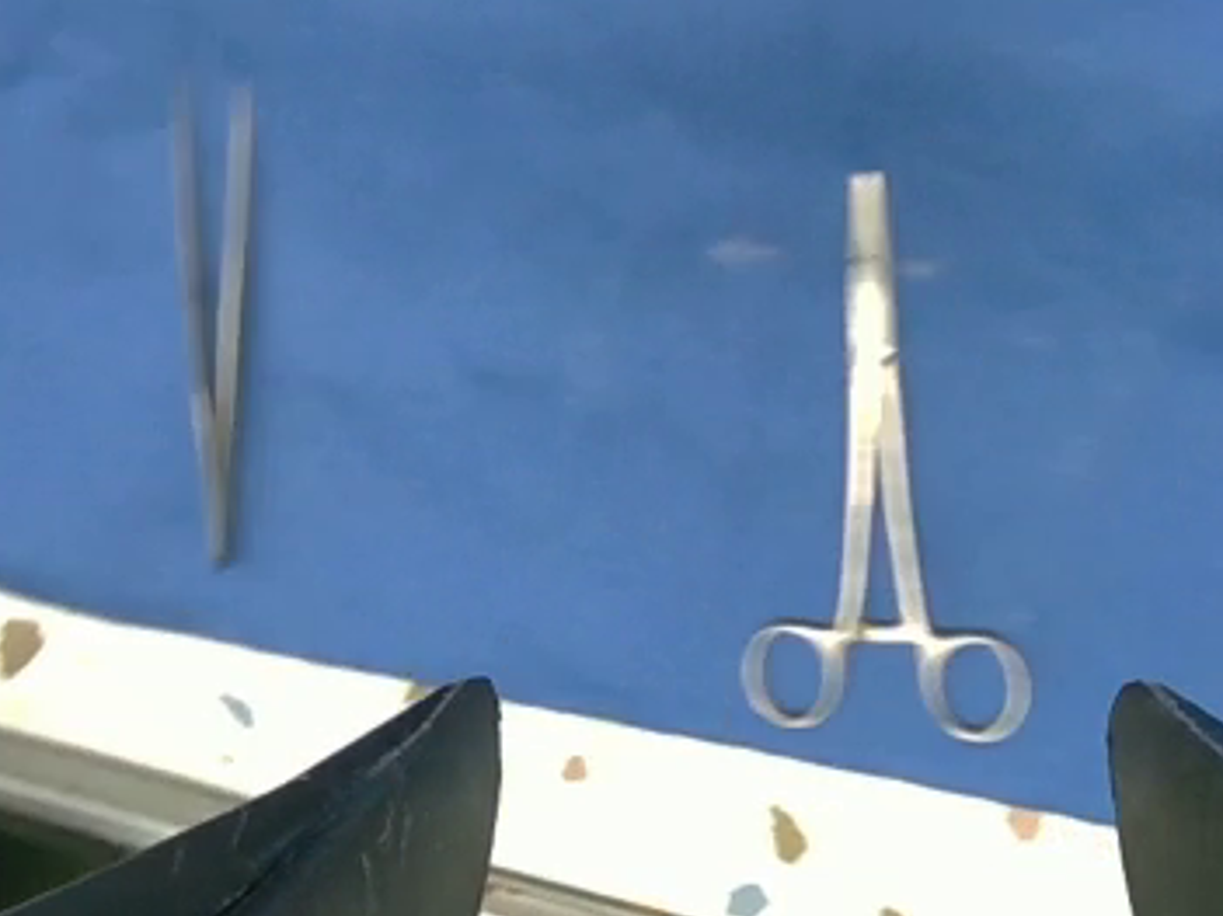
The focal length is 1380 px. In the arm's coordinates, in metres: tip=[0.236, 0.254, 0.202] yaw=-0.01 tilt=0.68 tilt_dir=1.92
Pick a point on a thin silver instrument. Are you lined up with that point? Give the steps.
Thin silver instrument: pixel (876, 377)
Going straight down, the gripper lands at: (1025, 448)
Offset right in the image ≈ -0.036 m
Offset up in the image ≈ 0.016 m
Image right, in the arm's axes = (cos(yaw), sin(yaw)) = (cos(-0.01), sin(-0.01)) = (1.000, -0.010)
Image up, in the arm's axes = (-sin(yaw), cos(yaw)) = (0.010, 1.000)
Move = offset right * image right + offset up * image up = -0.036 * (1.000, -0.010) + 0.016 * (0.010, 1.000) = (-0.036, 0.016) m
Goal = tip + move = (0.236, 0.254) + (-0.036, 0.016) = (0.200, 0.270) m
Length of the move = sqrt((-0.036)^2 + 0.016^2) = 0.039 m
Lined up (within 0.02 m)? 0.039 >= 0.02, so no
